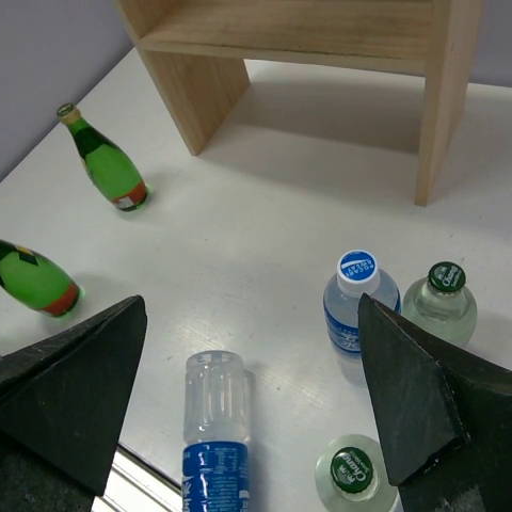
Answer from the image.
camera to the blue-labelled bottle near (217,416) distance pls 43 centimetres
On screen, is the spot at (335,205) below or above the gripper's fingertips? Above
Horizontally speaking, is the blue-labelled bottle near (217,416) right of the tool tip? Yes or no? No
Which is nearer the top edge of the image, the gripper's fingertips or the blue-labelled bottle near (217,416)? The gripper's fingertips
